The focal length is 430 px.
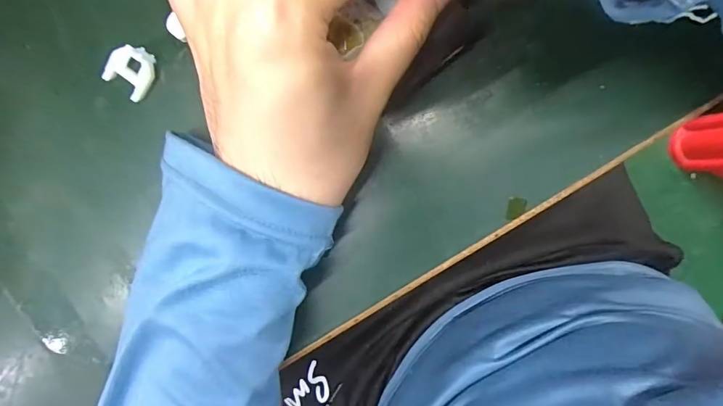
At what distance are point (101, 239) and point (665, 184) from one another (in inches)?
44.84

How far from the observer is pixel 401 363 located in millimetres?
394

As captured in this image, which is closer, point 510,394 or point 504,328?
point 510,394

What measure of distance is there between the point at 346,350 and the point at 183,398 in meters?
0.249

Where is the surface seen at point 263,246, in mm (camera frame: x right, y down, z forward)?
(-37, 16, 162)

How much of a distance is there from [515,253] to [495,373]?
4.83 inches

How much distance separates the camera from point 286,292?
17.4 centimetres

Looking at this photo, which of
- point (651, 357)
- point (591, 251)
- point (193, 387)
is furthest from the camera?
point (591, 251)

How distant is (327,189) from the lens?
0.546ft

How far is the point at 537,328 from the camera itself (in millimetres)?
322

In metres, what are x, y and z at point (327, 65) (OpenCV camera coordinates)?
(-0.012, -0.047, 0.147)

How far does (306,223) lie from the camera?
0.166 metres

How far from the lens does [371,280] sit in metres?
0.302

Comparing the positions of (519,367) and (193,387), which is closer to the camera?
(193,387)

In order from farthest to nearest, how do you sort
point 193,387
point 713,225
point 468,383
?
point 713,225
point 468,383
point 193,387

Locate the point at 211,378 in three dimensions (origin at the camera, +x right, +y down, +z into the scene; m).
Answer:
(-0.061, 0.072, 0.174)

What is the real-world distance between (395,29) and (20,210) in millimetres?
323

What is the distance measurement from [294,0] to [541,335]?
288 millimetres

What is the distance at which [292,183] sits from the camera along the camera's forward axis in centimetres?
15.7

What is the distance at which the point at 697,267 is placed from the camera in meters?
1.042

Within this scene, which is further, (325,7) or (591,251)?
(591,251)

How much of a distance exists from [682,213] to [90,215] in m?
1.195

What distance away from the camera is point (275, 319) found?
181 mm
